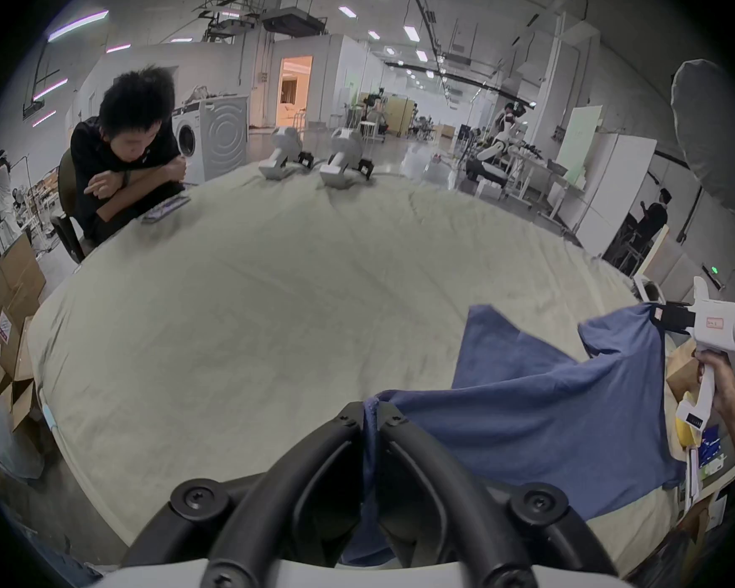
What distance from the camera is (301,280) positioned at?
0.339 metres

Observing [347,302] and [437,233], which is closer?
[347,302]

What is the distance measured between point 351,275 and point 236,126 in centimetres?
237.0

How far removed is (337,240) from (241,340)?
255 millimetres

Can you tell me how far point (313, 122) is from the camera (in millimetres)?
5333

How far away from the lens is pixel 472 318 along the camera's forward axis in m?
0.333

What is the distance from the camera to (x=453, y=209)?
0.677 m

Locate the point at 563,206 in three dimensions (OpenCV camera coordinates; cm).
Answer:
(327.8, -150.8, 295.0)

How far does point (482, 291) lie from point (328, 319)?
274mm

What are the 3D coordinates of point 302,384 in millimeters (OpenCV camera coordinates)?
(-67, 93, 228)

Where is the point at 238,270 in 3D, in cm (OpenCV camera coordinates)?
(-20.1, -3.8, 33.6)

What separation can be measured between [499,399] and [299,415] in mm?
193

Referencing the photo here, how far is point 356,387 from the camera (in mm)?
235

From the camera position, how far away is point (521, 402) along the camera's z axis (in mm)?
191

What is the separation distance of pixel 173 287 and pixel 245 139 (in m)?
2.379

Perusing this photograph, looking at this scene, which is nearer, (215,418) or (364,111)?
(215,418)

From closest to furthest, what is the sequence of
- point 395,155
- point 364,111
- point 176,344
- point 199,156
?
point 176,344
point 199,156
point 395,155
point 364,111

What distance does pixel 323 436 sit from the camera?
2.96 inches

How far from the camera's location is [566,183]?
260.3 centimetres

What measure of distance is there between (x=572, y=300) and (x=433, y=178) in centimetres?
318.9

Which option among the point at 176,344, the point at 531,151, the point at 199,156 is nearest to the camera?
the point at 176,344

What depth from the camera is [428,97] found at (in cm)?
481.7

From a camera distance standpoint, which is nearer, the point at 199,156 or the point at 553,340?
the point at 553,340
